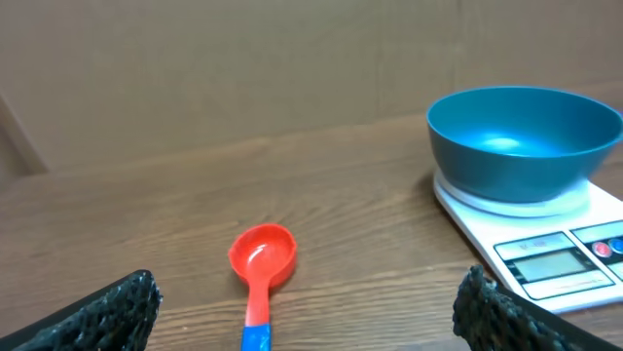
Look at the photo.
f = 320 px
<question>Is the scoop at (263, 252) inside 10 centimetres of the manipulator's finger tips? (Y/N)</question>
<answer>N</answer>
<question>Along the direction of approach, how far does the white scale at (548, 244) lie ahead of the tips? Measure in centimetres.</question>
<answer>approximately 15.1 centimetres</answer>
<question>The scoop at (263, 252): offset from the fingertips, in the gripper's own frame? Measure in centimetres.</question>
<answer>left by 5.2 centimetres, then down by 14.4 centimetres, then forward by 19.1 centimetres</answer>
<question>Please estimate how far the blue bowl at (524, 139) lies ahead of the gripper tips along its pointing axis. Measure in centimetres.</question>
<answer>approximately 28.4 centimetres</answer>
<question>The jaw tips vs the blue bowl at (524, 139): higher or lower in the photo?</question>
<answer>lower</answer>
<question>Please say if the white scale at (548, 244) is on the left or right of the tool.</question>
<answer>right</answer>
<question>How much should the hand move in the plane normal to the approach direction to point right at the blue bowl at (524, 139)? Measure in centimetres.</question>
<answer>right by 25.1 centimetres, then down by 5.3 centimetres</answer>
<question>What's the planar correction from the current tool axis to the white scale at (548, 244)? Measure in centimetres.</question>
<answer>right by 20.7 centimetres, then down by 10.2 centimetres</answer>
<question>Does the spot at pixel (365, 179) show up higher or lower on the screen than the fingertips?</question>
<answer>higher</answer>
